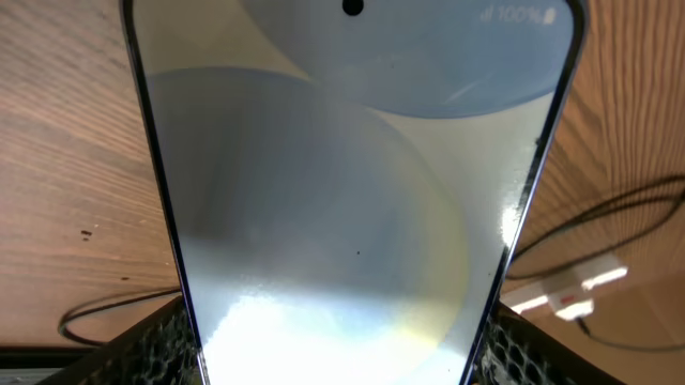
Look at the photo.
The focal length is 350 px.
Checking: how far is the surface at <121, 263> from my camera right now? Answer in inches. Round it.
Approximately 9in.
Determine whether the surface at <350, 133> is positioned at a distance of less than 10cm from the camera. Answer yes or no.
Yes.
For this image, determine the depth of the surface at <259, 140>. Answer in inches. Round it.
Approximately 3in.
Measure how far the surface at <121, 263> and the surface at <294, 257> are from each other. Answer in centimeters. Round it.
Approximately 21cm.
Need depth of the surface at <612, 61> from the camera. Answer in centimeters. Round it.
Approximately 17cm.
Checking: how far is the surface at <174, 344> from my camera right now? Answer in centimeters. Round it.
Approximately 8cm.
